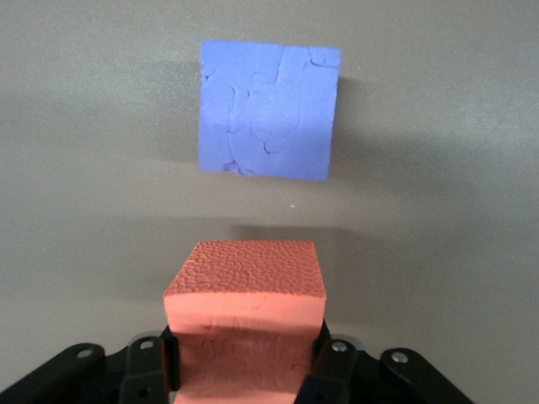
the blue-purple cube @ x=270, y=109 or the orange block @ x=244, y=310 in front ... orange block
